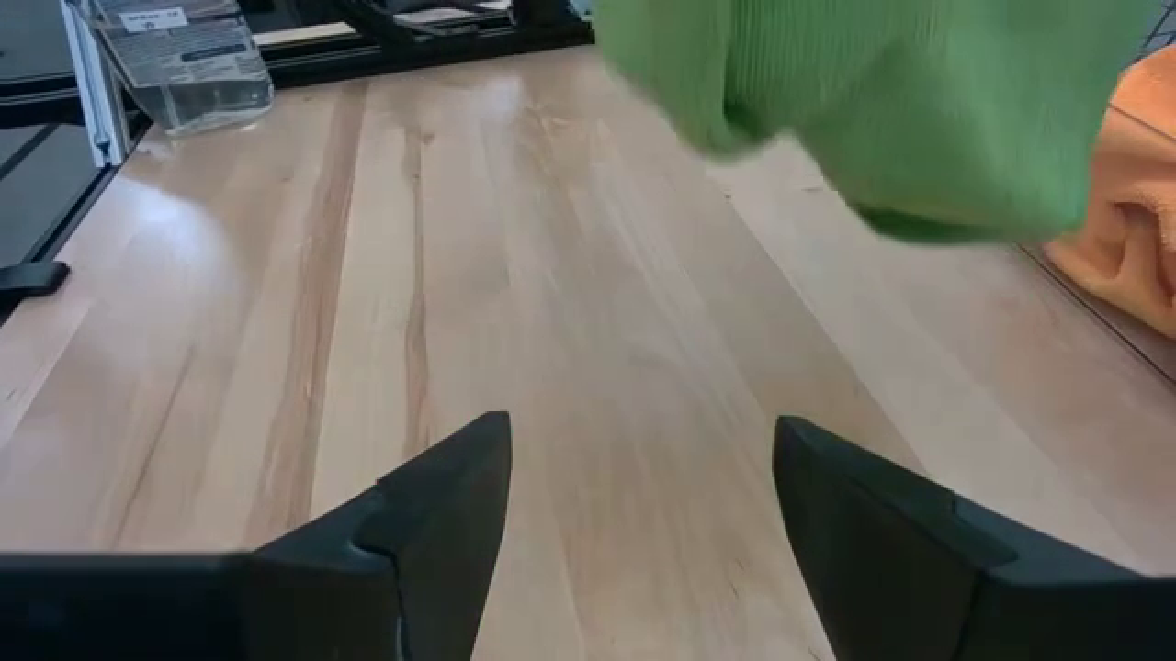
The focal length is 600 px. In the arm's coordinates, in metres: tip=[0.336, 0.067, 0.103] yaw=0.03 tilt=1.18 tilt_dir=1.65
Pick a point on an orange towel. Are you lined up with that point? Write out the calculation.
Orange towel: at (1116, 257)
Where the gripper would land if lowered vertically: (671, 657)
Gap right in the image ≈ 0.224 m
Gap up in the image ≈ 0.161 m
Image right, in the arm's axes = (cos(yaw), sin(yaw)) = (cos(0.03), sin(0.03)) = (1.000, 0.030)
Image up, in the arm's axes = (-sin(yaw), cos(yaw)) = (-0.030, 1.000)
Move = gap right × image right + gap up × image up = 0.224 × (1.000, 0.030) + 0.161 × (-0.030, 1.000) = (0.219, 0.168) m
Goal = tip + move = (0.336, 0.067) + (0.219, 0.168) = (0.555, 0.235) m
Distance to move = √(0.219² + 0.168²) = 0.276 m
Lined up (within 0.02 m)? 0.276 ≥ 0.02, so no
